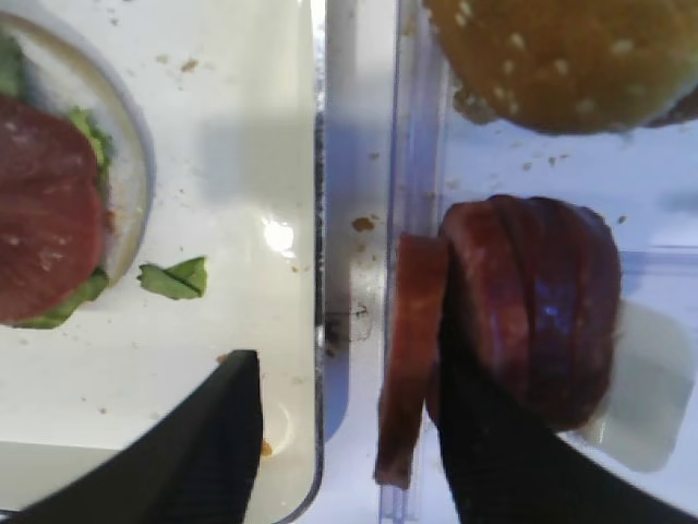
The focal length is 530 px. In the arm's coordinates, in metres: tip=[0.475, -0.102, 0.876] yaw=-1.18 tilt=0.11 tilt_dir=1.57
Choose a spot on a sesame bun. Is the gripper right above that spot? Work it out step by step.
Sesame bun: at (558, 66)
Spot straight below the gripper: (368, 283)
Offset right in the picture: about 0.034 m
Offset up in the picture: about 0.069 m
Picture right, in the arm's axes = (cos(yaw), sin(yaw)) = (cos(-1.18), sin(-1.18)) = (0.381, -0.925)
Picture up, in the arm's axes = (-sin(yaw), cos(yaw)) = (0.925, 0.381)
Move = offset right * picture right + offset up * picture up = 0.034 * (0.381, -0.925) + 0.069 * (0.925, 0.381) = (0.077, -0.005) m
New position = tip + move = (0.475, -0.102) + (0.077, -0.005) = (0.552, -0.107) m
Length of the move = sqrt(0.077^2 + (-0.005)^2) = 0.077 m
Lined up (within 0.02 m)? 0.077 >= 0.02, so no
